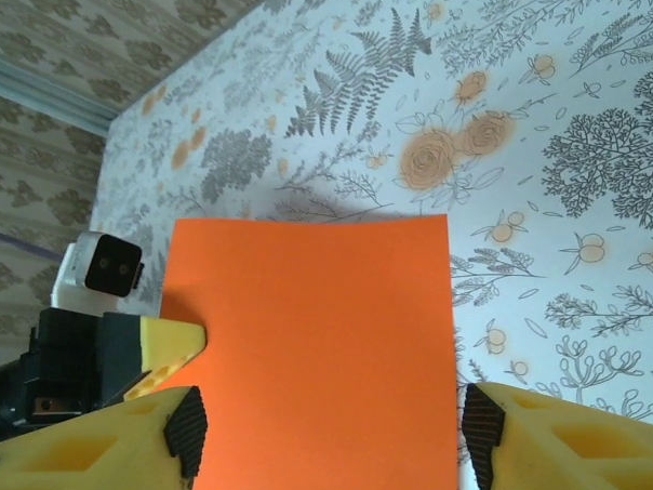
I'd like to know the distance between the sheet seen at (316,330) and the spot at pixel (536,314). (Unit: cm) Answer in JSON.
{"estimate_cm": 12.7}
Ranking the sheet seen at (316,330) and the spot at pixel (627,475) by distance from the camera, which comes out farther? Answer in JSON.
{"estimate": "sheet seen at (316,330)"}
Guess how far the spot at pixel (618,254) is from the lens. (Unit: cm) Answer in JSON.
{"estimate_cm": 20.6}
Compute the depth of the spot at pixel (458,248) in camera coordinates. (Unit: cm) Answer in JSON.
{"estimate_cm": 26.3}
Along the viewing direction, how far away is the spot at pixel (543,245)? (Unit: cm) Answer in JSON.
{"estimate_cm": 23.0}
